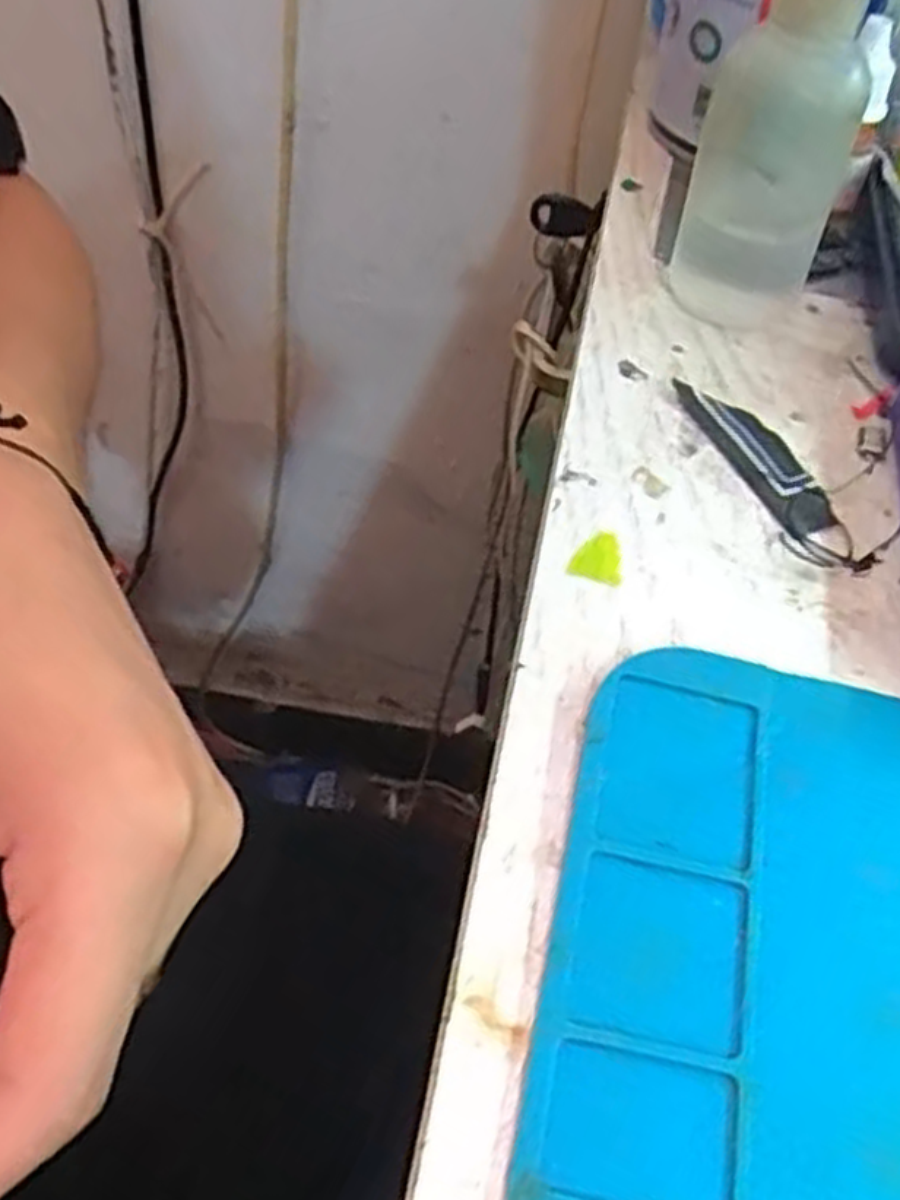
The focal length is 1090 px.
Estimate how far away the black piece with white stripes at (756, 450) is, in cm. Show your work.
Endpoints: (675, 379), (808, 538)
Actual size ≈ 4.9 cm
Size in the image = √((808 − 675)² + (538 − 379)²) = 207 px
Depth = focal length × actual size / size in the image = 1090 × 4.9 / 207 = 25.8 cm
